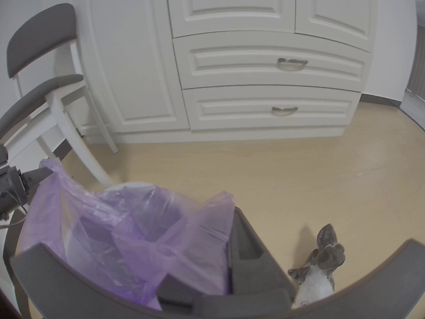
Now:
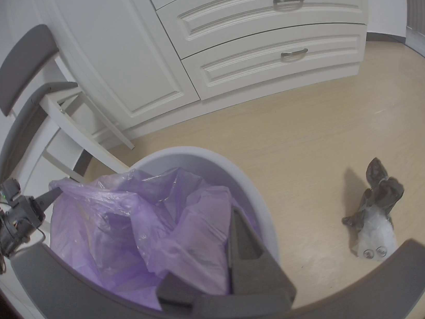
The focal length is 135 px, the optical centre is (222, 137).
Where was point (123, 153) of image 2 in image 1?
[105, 154]
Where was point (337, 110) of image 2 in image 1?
[311, 168]
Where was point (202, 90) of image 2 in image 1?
[194, 121]
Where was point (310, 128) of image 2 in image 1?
[281, 181]
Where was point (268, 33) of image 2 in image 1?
[265, 87]
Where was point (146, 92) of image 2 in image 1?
[142, 107]
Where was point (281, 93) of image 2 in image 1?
[265, 140]
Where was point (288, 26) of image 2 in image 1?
[285, 84]
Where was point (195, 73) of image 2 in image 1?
[191, 105]
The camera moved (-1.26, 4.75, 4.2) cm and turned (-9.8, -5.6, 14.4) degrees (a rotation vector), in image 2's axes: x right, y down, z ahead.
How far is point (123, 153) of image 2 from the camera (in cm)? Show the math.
In image 1: (105, 154)
Lens distortion: too large to triangulate
Depth ≈ 64.6 cm
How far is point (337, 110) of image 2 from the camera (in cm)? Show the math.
In image 1: (311, 168)
Lens distortion: too large to triangulate
Depth ≈ 39.1 cm
